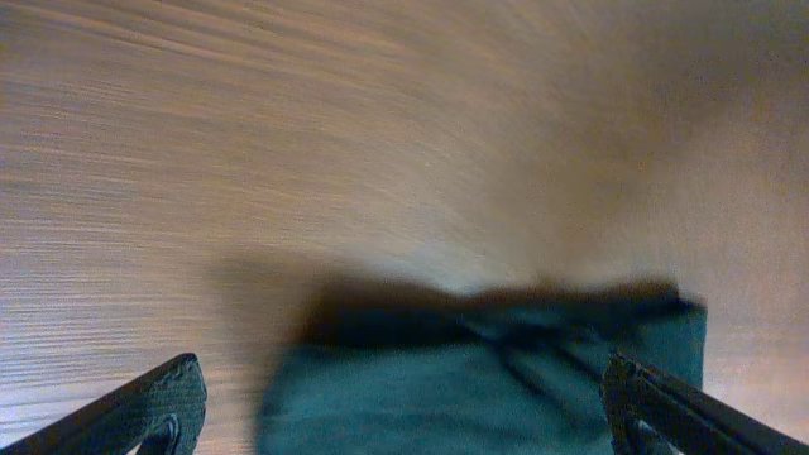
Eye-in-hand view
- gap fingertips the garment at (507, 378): 5.8 inches.
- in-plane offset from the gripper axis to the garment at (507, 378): Right: 2.2 inches; down: 3.9 inches.
